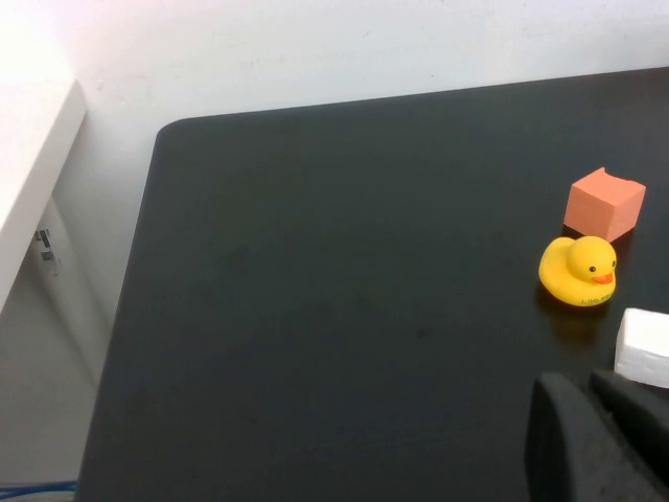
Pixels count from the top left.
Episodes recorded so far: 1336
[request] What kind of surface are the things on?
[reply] A smooth black tabletop
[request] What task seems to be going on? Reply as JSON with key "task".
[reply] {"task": "handling small objects with a gripper"}
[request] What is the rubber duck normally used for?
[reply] Bath-time play
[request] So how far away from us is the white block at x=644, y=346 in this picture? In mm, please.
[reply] 369
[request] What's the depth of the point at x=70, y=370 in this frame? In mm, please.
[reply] 850
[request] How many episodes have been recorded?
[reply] So far, 1336 episodes have been recorded.
